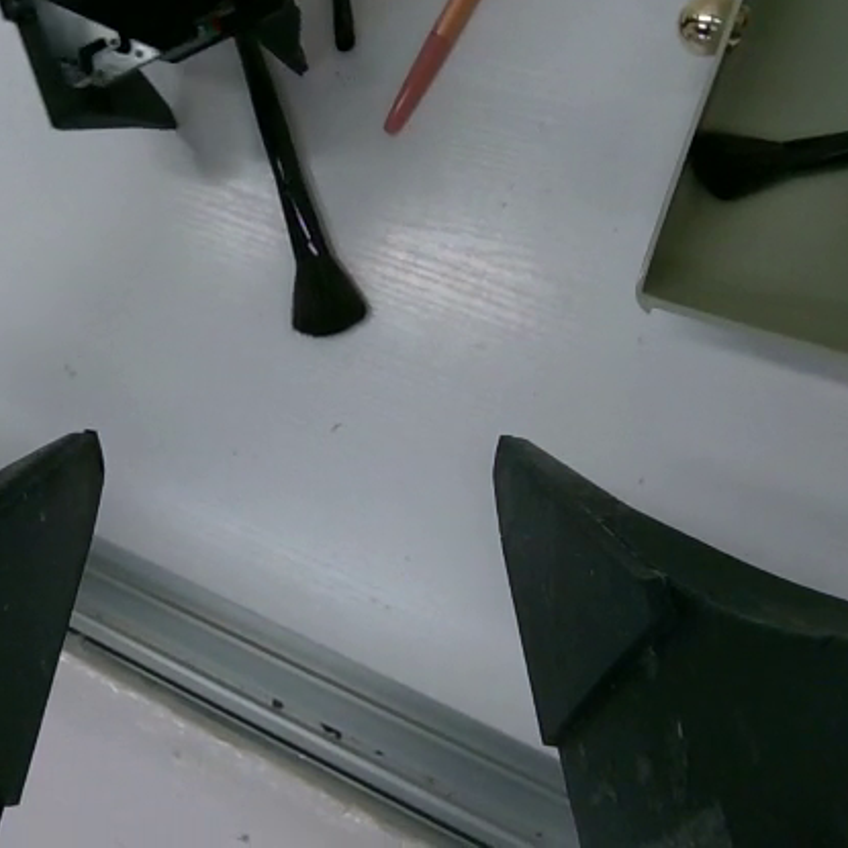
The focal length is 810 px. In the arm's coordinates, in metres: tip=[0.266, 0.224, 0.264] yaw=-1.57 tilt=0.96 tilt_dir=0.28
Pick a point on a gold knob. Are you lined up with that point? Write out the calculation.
Gold knob: at (708, 21)
Where the gripper would land if lowered vertically: (505, 413)
Offset right in the picture ≈ 0.085 m
Offset up in the picture ≈ 0.148 m
Picture right, in the arm's axes = (cos(yaw), sin(yaw)) = (cos(-1.57), sin(-1.57)) = (0.001, -1.000)
Picture up, in the arm's axes = (-sin(yaw), cos(yaw)) = (1.000, 0.001)
Move = offset right × picture right + offset up × picture up = 0.085 × (0.001, -1.000) + 0.148 × (1.000, 0.001) = (0.148, -0.085) m
Goal = tip + move = (0.266, 0.224) + (0.148, -0.085) = (0.414, 0.139) m
Length of the move = √(0.148² + (-0.085)²) = 0.171 m
Lined up (within 0.02 m)? 0.171 ≥ 0.02, so no
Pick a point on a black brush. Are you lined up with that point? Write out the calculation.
Black brush: at (828, 152)
Where the gripper would land if lowered vertically: (505, 413)
Offset right in the picture ≈ 0.130 m
Offset up in the picture ≈ 0.107 m
Picture right, in the arm's axes = (cos(yaw), sin(yaw)) = (cos(-1.57), sin(-1.57)) = (0.001, -1.000)
Picture up, in the arm's axes = (-sin(yaw), cos(yaw)) = (1.000, 0.001)
Move = offset right × picture right + offset up × picture up = 0.130 × (0.001, -1.000) + 0.107 × (1.000, 0.001) = (0.107, -0.130) m
Goal = tip + move = (0.266, 0.224) + (0.107, -0.130) = (0.373, 0.094) m
Length of the move = √(0.107² + (-0.130)²) = 0.168 m
Lined up (within 0.02 m)? 0.168 ≥ 0.02, so no
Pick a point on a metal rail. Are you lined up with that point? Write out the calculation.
Metal rail: at (264, 656)
Where the gripper would land if lowered vertically: (505, 413)
Offset right in the picture ≈ -0.128 m
Offset up in the picture ≈ -0.132 m
Picture right, in the arm's axes = (cos(yaw), sin(yaw)) = (cos(-1.57), sin(-1.57)) = (0.001, -1.000)
Picture up, in the arm's axes = (-sin(yaw), cos(yaw)) = (1.000, 0.001)
Move = offset right × picture right + offset up × picture up = -0.128 × (0.001, -1.000) + (-0.132) × (1.000, 0.001) = (-0.132, 0.128) m
Goal = tip + move = (0.266, 0.224) + (-0.132, 0.128) = (0.134, 0.352) m
Length of the move = √((-0.132)² + 0.128²) = 0.184 m
Lined up (within 0.02 m)? 0.184 ≥ 0.02, so no
